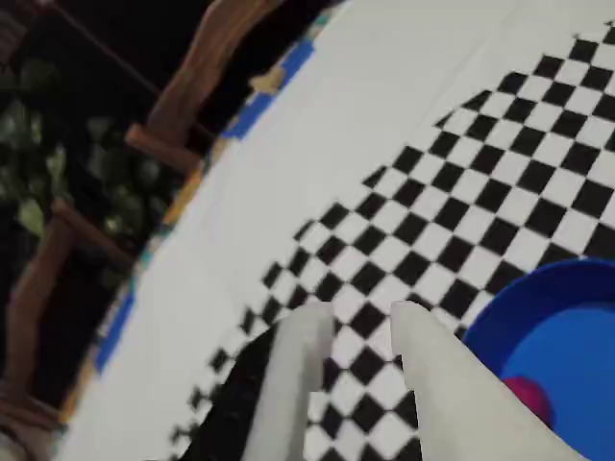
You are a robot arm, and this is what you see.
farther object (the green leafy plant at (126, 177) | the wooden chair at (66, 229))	the green leafy plant
